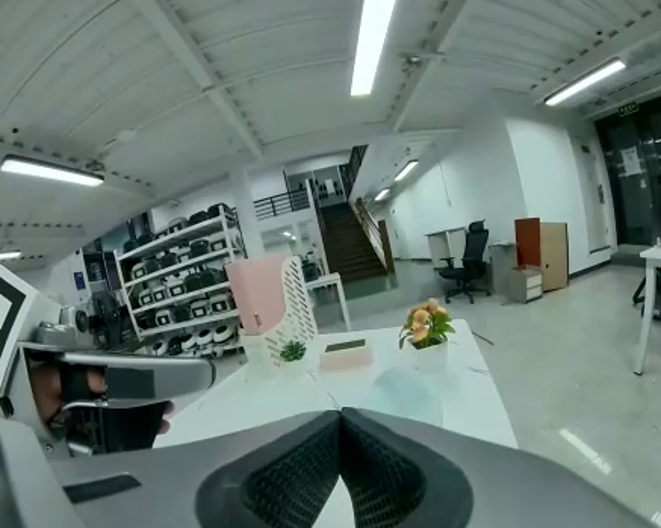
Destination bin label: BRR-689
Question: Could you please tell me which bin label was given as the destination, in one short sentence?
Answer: The destination bin label is BRR-689.

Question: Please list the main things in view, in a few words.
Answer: Gripper, white table, flowers, small plant, organizer, shelves, office chair, staircase, ceiling lights

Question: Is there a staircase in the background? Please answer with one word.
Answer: Yes

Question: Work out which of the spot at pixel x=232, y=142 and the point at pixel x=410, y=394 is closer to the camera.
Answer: The point at pixel x=410, y=394

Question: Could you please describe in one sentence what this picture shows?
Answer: A gripper is held over a white table with a potted plant, flowers and a pink and white organizer, in a large white room with shelves and a staircase in the background.

